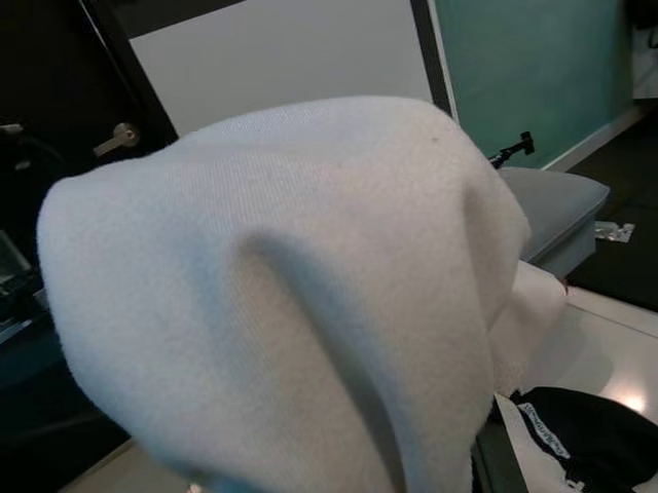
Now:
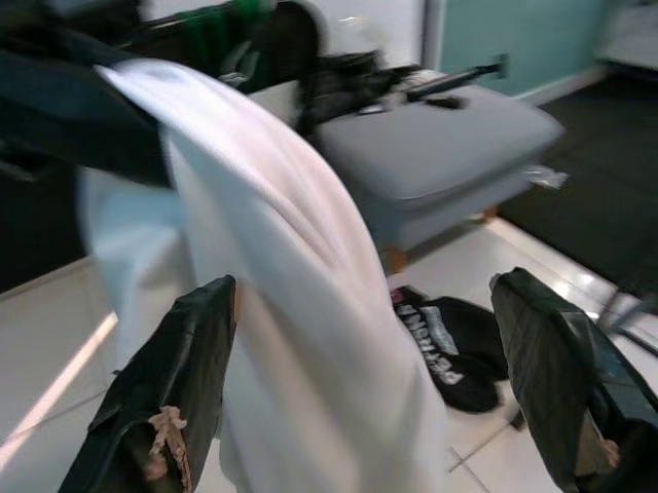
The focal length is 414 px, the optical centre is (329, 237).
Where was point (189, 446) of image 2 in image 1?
on the gripper
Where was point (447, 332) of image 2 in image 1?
[550, 431]
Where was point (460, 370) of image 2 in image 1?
[578, 477]
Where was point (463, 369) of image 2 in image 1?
[582, 476]
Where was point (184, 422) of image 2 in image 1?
on the gripper
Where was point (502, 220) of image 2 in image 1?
[576, 289]
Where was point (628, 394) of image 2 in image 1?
on the gripper
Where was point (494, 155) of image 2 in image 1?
[542, 233]
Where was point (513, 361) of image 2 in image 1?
on the gripper
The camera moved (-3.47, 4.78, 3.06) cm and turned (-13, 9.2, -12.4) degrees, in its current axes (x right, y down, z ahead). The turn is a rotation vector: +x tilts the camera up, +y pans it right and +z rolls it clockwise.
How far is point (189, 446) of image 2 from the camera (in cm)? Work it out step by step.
Same point in image 1: it moves with the camera, so can't triangulate
Depth by eye ≈ 7.0 cm
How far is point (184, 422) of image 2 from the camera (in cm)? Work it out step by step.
Same point in image 1: it moves with the camera, so can't triangulate
Depth by eye ≈ 6.8 cm
